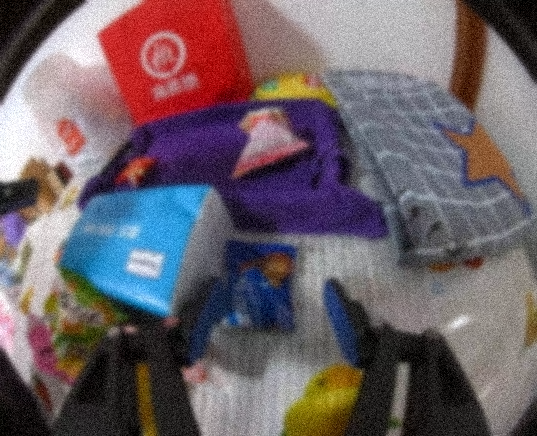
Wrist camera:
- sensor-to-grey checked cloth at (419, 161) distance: 15.9 cm.
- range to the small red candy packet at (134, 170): 22.5 cm.
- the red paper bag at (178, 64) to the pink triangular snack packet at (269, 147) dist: 22.8 cm.
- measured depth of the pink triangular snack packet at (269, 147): 18.5 cm.
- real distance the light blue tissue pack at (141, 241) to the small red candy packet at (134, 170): 18.3 cm.
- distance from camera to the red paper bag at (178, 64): 21.7 cm.
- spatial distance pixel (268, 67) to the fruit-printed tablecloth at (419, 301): 43.2 cm.
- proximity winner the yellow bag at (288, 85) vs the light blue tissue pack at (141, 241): The light blue tissue pack.
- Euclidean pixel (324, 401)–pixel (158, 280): 12.0 cm.
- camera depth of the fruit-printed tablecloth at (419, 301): 11.6 cm.
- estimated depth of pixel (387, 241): 15.0 cm.
